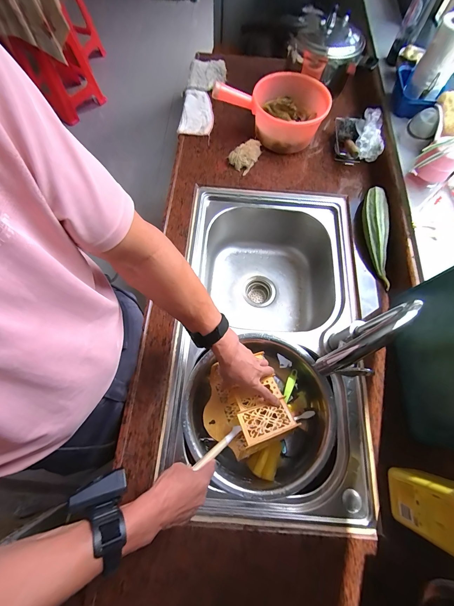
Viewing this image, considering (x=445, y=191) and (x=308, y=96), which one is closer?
(x=445, y=191)

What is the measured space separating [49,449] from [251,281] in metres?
0.666

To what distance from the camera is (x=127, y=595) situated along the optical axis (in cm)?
43.3

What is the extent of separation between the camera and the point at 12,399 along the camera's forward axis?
0.252m

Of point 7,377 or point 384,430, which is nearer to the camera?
point 7,377

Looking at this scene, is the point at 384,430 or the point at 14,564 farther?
the point at 384,430

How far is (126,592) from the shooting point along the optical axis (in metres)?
0.434

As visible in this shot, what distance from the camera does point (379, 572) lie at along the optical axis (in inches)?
22.03

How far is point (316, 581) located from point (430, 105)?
3.440 feet

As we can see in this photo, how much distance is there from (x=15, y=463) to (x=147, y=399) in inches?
9.00

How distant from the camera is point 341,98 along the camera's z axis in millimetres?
834

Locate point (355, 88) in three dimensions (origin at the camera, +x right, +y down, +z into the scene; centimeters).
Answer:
(38.4, -63.8, 79.1)

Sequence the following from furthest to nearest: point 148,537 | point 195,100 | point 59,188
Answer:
point 195,100, point 148,537, point 59,188

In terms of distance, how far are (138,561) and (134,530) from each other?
0.189 metres

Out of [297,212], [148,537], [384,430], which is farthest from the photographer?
[297,212]

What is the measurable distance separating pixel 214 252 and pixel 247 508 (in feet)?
2.154

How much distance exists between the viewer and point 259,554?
0.463 m

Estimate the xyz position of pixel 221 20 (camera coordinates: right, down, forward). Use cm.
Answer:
(-2.9, -161.5, 152.2)

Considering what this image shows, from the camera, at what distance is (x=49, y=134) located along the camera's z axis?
226 millimetres

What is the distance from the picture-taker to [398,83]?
0.737 metres

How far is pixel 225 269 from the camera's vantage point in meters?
0.880

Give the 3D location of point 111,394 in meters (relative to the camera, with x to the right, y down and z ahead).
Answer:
(-0.189, 0.150, 0.436)

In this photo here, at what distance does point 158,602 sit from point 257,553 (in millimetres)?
176
